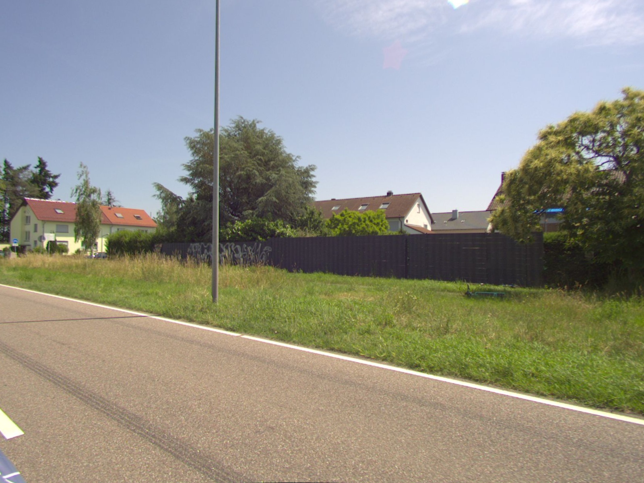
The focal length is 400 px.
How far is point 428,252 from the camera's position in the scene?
18.1 meters

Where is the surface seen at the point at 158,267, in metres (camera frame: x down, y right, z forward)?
(1.12, -7.25, 17.37)

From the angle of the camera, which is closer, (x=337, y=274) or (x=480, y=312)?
(x=480, y=312)

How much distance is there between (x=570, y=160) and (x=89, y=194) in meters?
49.3

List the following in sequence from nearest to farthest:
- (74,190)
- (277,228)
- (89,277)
(89,277) → (277,228) → (74,190)

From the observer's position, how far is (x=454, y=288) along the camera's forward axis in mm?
14074

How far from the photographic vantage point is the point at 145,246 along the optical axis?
33.4 m

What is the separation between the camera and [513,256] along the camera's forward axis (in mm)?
15873

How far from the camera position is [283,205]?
1095 inches

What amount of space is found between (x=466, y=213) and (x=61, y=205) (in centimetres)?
7646

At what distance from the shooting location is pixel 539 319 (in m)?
7.62

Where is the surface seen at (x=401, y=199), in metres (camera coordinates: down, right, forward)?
(-5.76, 10.95, 56.92)

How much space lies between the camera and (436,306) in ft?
29.9

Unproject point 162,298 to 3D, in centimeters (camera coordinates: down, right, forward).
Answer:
(150, -427, 1053)

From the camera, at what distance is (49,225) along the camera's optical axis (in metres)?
64.5

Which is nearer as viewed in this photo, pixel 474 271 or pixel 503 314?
pixel 503 314

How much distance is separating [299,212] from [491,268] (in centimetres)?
1608

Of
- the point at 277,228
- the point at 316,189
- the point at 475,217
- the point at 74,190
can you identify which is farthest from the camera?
the point at 475,217

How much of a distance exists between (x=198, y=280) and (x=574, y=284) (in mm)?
13511

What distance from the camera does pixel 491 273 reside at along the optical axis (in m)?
16.4

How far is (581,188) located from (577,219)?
289 centimetres

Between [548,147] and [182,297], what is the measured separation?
10629mm

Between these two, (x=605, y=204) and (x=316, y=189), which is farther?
(x=316, y=189)
